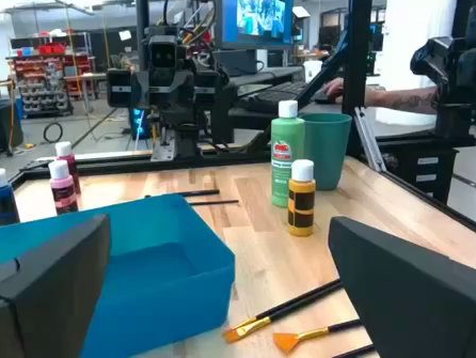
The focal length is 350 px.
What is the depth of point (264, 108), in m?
0.830
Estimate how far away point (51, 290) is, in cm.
7.1
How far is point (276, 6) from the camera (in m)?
1.100
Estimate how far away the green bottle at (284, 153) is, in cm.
50.8
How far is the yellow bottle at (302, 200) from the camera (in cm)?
46.5
